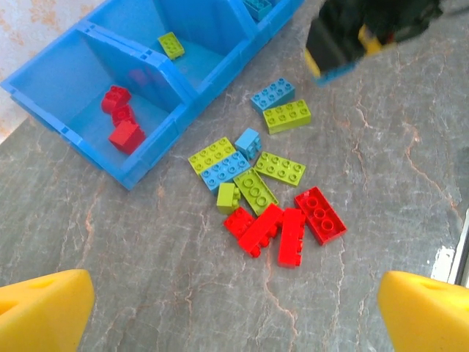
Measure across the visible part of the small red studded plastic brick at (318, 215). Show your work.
Physical span ≈ 3.6 cm
Opposite edges: (306, 223), (331, 207)
Apparent span = sqrt((331 - 306)^2 + (223 - 207)^2) = 30 px
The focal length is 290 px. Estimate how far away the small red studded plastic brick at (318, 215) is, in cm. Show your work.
Depth = focal length * physical span / apparent span = 290 * 3.6 / 30 = 34.8 cm
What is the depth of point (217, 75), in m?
0.432
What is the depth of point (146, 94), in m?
0.482
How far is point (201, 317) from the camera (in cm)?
32.9
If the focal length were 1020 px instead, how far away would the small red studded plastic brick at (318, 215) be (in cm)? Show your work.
Depth = focal length * physical span / apparent span = 1020 * 3.6 / 30 = 122.4 cm
